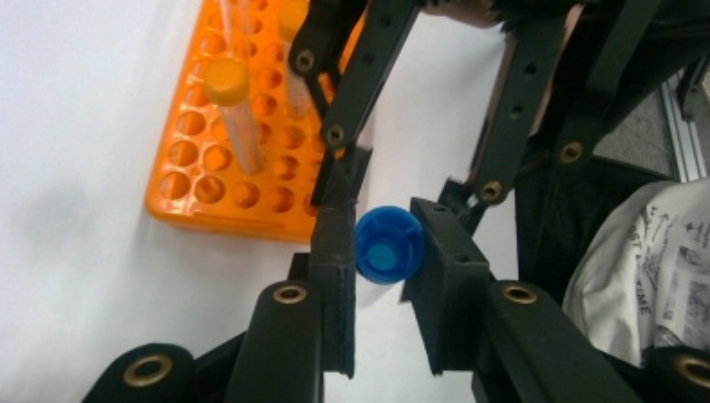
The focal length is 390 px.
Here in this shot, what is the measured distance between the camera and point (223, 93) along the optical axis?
0.583ft

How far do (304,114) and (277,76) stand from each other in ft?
0.129

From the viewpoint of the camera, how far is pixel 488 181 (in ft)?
0.395

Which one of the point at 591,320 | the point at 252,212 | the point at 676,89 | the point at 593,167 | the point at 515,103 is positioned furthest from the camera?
the point at 676,89

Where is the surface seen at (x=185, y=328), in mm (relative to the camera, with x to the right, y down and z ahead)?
(-116, 86, 262)

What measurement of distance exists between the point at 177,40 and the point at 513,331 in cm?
36.8

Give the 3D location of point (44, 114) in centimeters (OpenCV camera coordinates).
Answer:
(-24.7, -6.9, 30.3)

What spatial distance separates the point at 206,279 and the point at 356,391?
129 millimetres

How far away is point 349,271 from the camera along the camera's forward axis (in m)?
0.077

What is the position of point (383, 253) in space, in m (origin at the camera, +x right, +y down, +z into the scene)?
(0.007, 0.013, 0.095)

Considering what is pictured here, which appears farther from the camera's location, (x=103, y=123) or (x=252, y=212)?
(x=103, y=123)

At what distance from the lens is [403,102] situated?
34.0 cm

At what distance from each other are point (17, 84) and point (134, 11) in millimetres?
112

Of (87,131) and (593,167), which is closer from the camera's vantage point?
(87,131)

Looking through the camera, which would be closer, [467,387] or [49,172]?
[467,387]

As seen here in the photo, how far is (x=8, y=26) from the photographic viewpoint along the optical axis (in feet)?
1.071

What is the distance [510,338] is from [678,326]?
367mm

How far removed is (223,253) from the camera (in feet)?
0.922

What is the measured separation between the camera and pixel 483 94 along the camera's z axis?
0.351 m

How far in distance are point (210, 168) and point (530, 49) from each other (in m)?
0.205

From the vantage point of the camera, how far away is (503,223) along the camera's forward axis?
311 mm

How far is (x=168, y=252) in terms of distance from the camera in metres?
0.277

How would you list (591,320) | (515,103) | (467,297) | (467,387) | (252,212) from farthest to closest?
1. (591,320)
2. (467,387)
3. (252,212)
4. (515,103)
5. (467,297)
